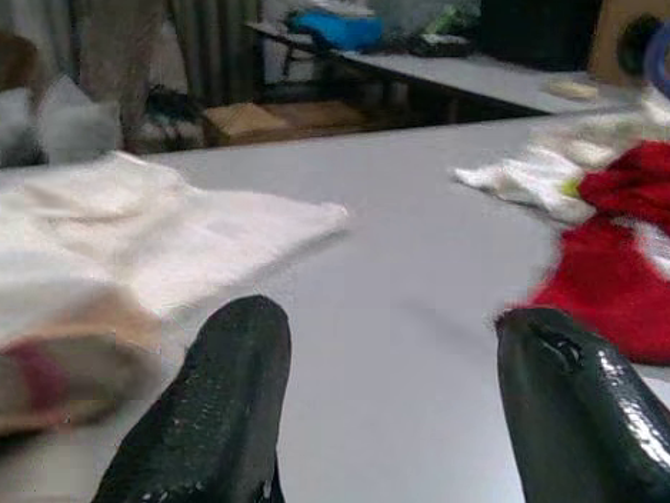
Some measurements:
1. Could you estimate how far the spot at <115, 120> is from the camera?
1.151 m
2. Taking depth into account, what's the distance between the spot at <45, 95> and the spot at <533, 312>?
1.253 m
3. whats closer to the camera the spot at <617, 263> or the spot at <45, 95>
The spot at <617, 263>
